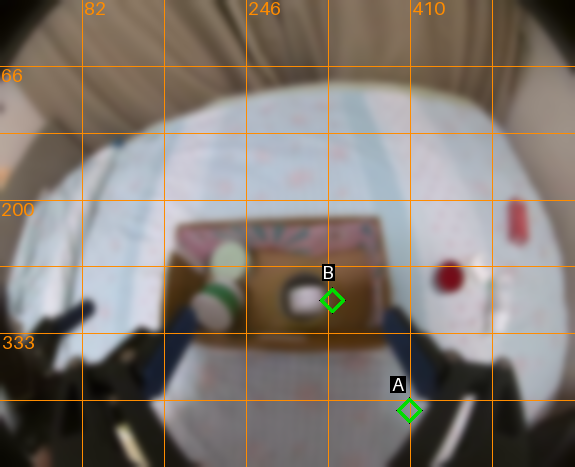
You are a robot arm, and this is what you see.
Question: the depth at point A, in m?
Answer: 0.227 metres.

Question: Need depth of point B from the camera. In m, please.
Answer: 0.301 metres.

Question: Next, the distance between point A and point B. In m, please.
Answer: 0.230 metres.

